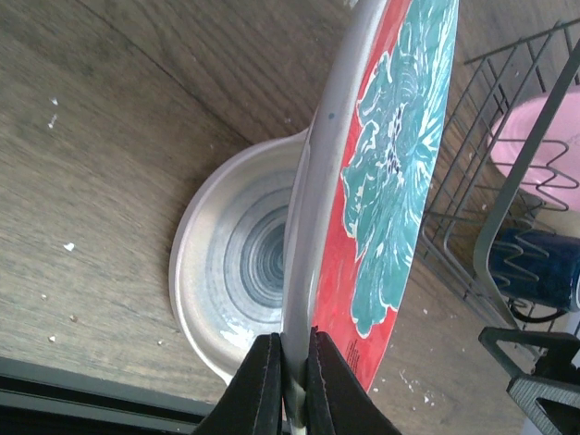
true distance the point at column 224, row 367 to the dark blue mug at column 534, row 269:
38.1 centimetres
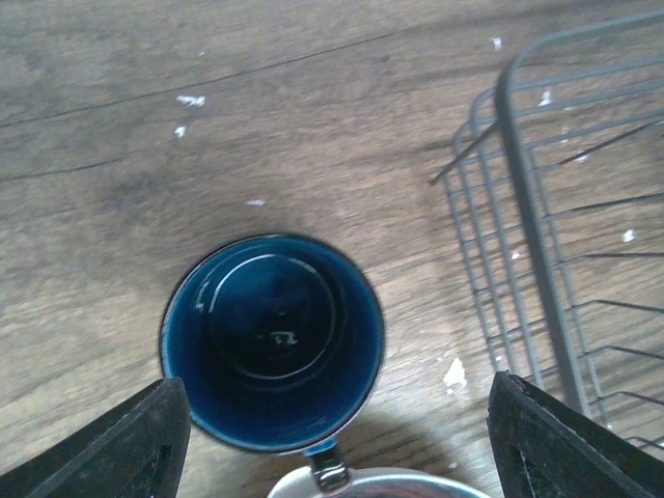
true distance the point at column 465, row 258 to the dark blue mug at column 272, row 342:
13.4 centimetres
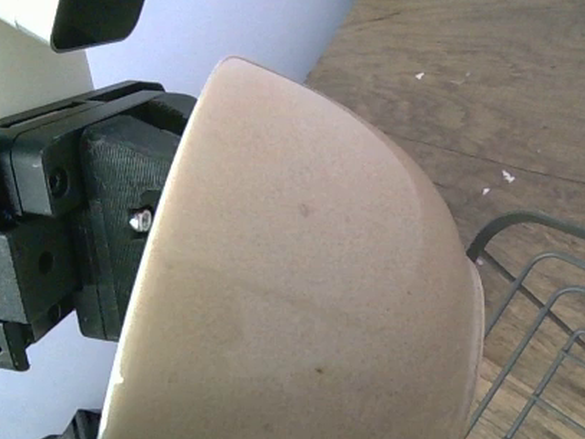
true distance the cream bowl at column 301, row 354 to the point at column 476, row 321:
4.1 centimetres
